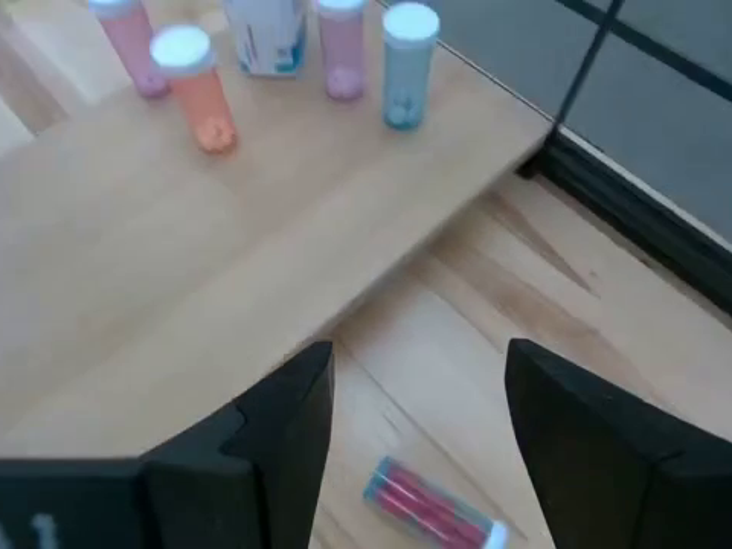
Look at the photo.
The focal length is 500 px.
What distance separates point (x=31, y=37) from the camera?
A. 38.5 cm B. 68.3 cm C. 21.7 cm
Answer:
A
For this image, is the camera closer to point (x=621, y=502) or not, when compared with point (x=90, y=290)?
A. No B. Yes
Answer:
B
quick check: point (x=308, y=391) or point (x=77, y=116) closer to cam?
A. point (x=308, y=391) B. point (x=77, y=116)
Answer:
A
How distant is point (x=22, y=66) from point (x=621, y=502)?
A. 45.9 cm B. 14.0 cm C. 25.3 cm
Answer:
A
